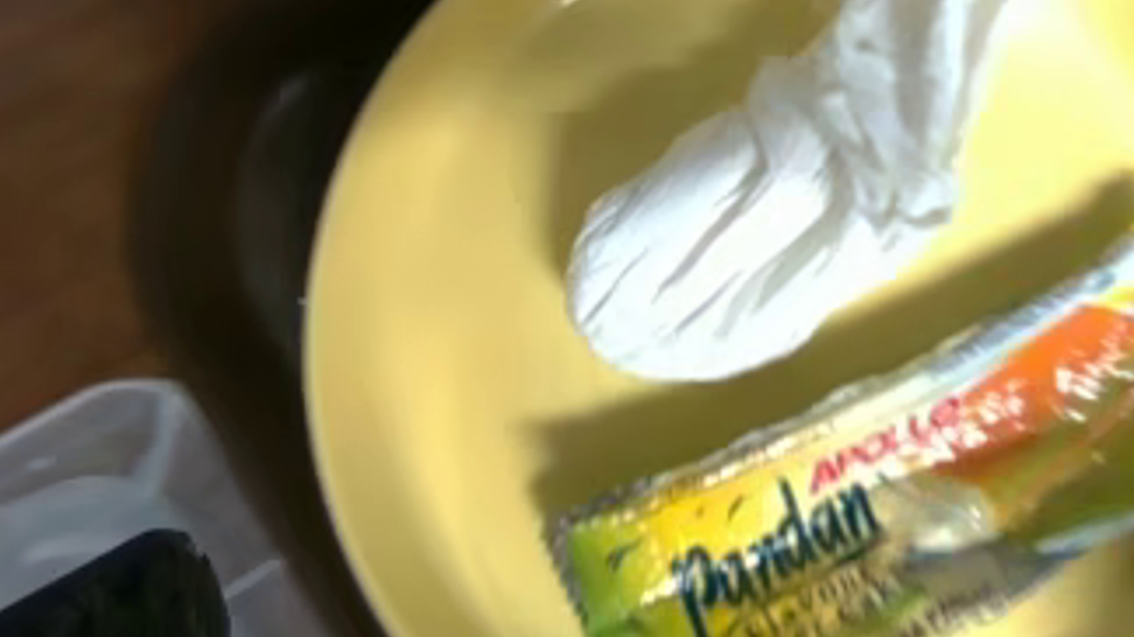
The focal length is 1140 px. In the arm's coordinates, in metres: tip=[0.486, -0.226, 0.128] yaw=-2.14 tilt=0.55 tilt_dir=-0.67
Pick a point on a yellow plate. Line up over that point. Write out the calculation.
Yellow plate: at (600, 36)
Spot straight below the gripper: (687, 418)
Offset right in the image ≈ -0.018 m
Offset up in the image ≈ 0.073 m
Image right, in the arm's axes = (cos(yaw), sin(yaw)) = (cos(-2.14), sin(-2.14)) = (-0.539, -0.842)
Image up, in the arm's axes = (-sin(yaw), cos(yaw)) = (0.842, -0.539)
Move = offset right × image right + offset up × image up = -0.018 × (-0.539, -0.842) + 0.073 × (0.842, -0.539) = (0.071, -0.024) m
New position = tip + move = (0.486, -0.226) + (0.071, -0.024) = (0.557, -0.250) m
Length of the move = √(0.071² + (-0.024)²) = 0.075 m
Lined up to begin with (within 0.02 m)? 0.075 ≥ 0.02, so no
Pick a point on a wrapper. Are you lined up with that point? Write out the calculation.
Wrapper: at (855, 533)
Spot straight below the gripper: (687, 418)
Offset right in the image ≈ 0.033 m
Offset up in the image ≈ -0.022 m
Image right, in the arm's axes = (cos(yaw), sin(yaw)) = (cos(-2.14), sin(-2.14)) = (-0.539, -0.842)
Image up, in the arm's axes = (-sin(yaw), cos(yaw)) = (0.842, -0.539)
Move = offset right × image right + offset up × image up = 0.033 × (-0.539, -0.842) + (-0.022) × (0.842, -0.539) = (-0.036, -0.016) m
New position = tip + move = (0.486, -0.226) + (-0.036, -0.016) = (0.450, -0.242) m
Length of the move = √((-0.036)² + (-0.016)²) = 0.039 m
Lined up (within 0.02 m)? 0.039 ≥ 0.02, so no
